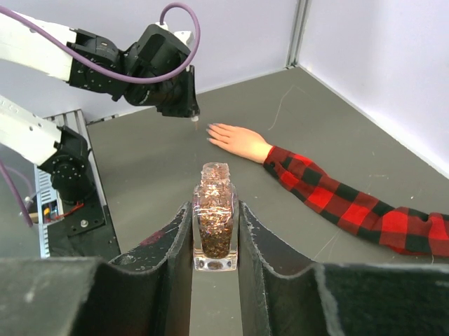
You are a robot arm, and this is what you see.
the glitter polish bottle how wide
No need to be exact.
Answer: 2 centimetres
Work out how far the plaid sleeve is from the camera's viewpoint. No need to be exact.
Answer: 46 centimetres
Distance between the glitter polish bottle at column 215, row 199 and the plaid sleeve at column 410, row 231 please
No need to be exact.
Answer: 48 centimetres
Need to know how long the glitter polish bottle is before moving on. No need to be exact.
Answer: 5 centimetres
